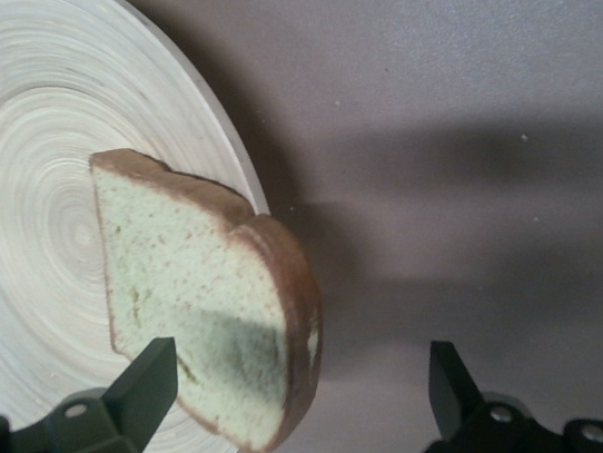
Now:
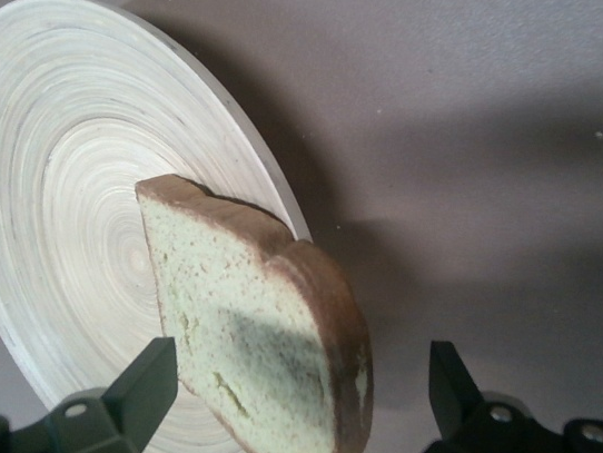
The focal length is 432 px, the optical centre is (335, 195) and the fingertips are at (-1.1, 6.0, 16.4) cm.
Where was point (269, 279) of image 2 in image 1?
[232, 248]
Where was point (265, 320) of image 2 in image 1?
[224, 287]
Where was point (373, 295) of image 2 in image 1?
[321, 273]
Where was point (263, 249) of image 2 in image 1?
[227, 220]
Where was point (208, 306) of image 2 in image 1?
[163, 277]
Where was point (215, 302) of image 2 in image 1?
[171, 272]
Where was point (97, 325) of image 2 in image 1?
[29, 302]
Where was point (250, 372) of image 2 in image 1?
[204, 339]
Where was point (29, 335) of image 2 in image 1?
out of view
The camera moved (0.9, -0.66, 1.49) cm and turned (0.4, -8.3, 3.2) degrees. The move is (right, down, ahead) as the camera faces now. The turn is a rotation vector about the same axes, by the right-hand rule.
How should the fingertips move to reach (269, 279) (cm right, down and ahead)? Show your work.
In image 1: (232, 248)
Lens distortion: small
Without the rotation = (232, 248) rotated by (-0.4, 8.3, -3.2) degrees = (299, 254)
Shift in x = 299 − 269 = 30 px
Pixels from centre = 299 − 335 = -36 px
Depth = (focal length × move right − pixels from centre × move ahead) / shift = (432 × 0.9 − (-36) × 1.49) / 30 = (388.8 − (-53.64)) / 30 = 442.44 / 30 = 14.7 cm
Right of the camera = (x − centre x) × depth / focal length = (269 − 335) × 14.7 / 432 = -2.2 cm
Down from the camera = (y − centre y) × depth / focal length = (279 − 195) × 14.7 / 432 = 2.9 cm
From the fingertips = (right, down, depth) − fingertips = (-2.2, 2.9, 14.7) − (-1.1, 6.0, 16.4) = (-1.1, -3.1, -1.7) cm
If I closed now, would that point be between the fingertips? no
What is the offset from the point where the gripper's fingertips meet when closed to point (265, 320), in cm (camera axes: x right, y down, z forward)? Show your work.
In image 1: (224, 287)
Lens distortion: small
Without the rotation = (224, 287) rotated by (-0.4, 8.3, -3.2) degrees = (294, 292)
Shift in x = 294 − 265 = 29 px
Pixels from centre = 294 − 335 = -41 px
Depth = (focal length × move right − pixels from centre × move ahead) / shift = (432 × 0.9 − (-41) × 1.49) / 29 = (388.8 − (-61.09)) / 29 = 449.89 / 29 = 15.5 cm
Right of the camera = (x − centre x) × depth / focal length = (265 − 335) × 15.5 / 432 = -2.5 cm
Down from the camera = (y − centre y) × depth / focal length = (320 − 195) × 15.5 / 432 = 4.5 cm
From the fingertips = (right, down, depth) − fingertips = (-2.5, 4.5, 15.5) − (-1.1, 6.0, 16.4) = (-1.4, -1.5, -0.9) cm
If I closed now, would that point be between the fingertips? maybe
